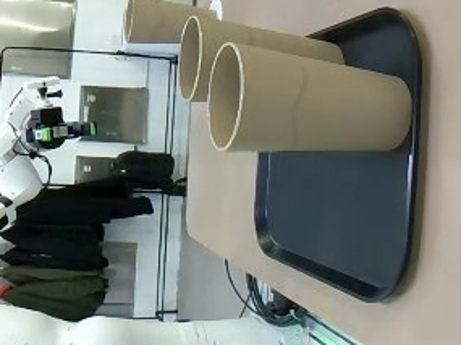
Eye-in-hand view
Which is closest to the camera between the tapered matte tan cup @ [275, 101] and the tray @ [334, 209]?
The tapered matte tan cup sits closer.
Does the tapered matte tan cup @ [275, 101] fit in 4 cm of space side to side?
no
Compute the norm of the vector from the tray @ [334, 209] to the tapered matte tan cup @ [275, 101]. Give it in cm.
The distance is about 21.6 cm.
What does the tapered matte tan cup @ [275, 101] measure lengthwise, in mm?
Around 170 mm long.
